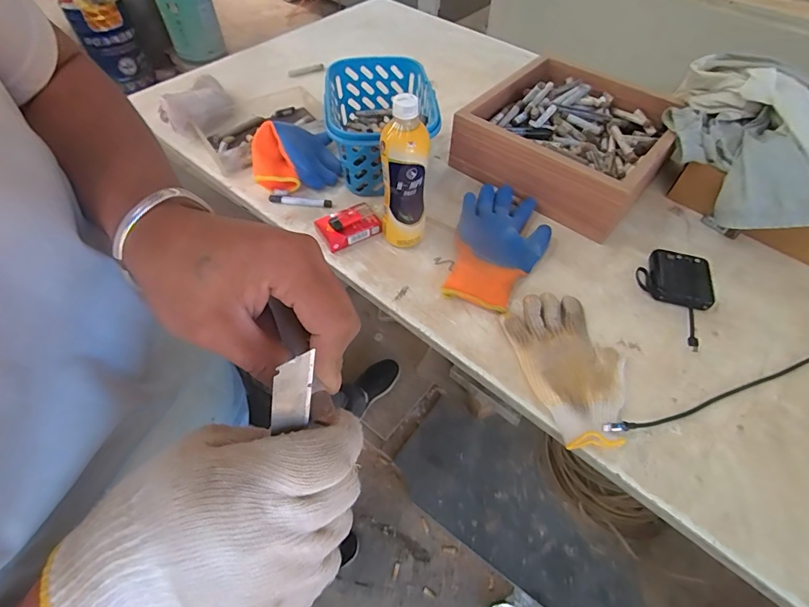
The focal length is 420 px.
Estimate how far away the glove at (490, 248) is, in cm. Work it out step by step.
Edge pixels: (509, 186), (477, 305)
Real size ~ 18.6 cm
Apparent size = sqrt((509 - 477)**2 + (305 - 186)**2) = 123 px
Depth = focal length * real size / apparent size = 420 * 18.6 / 123 = 63.5 cm
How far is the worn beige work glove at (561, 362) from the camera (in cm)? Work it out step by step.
Edge pixels: (528, 295), (618, 446)
Real size ~ 21.8 cm
Apparent size = sqrt((618 - 528)**2 + (446 - 295)**2) = 176 px
Depth = focal length * real size / apparent size = 420 * 21.8 / 176 = 52.0 cm
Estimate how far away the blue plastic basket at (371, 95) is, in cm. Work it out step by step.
Edge pixels: (380, 56), (380, 196)
Real size ~ 23.7 cm
Apparent size = 196 - 56 = 140 px
Depth = focal length * real size / apparent size = 420 * 23.7 / 140 = 71.1 cm
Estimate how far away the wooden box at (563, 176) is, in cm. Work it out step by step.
Edge pixels: (467, 104), (641, 194)
Real size ~ 34.2 cm
Apparent size = sqrt((641 - 467)**2 + (194 - 104)**2) = 196 px
Depth = focal length * real size / apparent size = 420 * 34.2 / 196 = 73.3 cm
